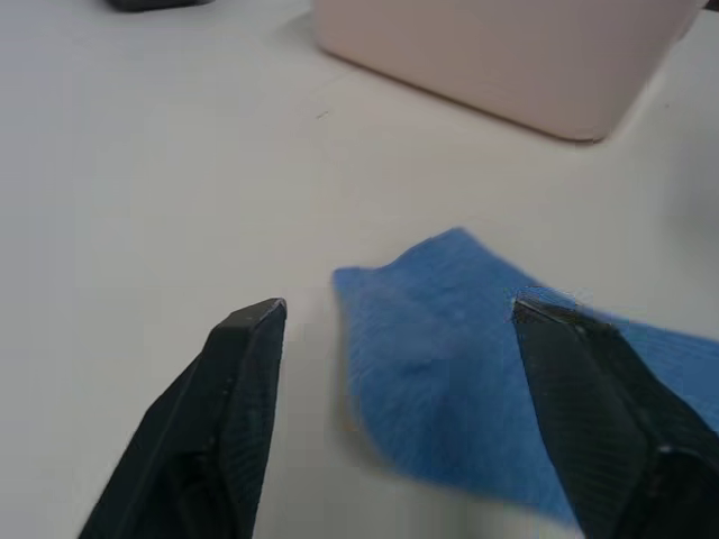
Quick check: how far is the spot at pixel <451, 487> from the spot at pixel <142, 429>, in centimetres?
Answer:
7.3 centimetres.
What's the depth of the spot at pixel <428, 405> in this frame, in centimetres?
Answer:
11.6 centimetres.
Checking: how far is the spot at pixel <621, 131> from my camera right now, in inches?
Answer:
10.4 inches.
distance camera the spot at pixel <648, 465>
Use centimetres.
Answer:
5.7 centimetres.
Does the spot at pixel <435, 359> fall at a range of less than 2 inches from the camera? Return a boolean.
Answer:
False
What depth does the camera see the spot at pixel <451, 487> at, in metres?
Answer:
0.103 metres.
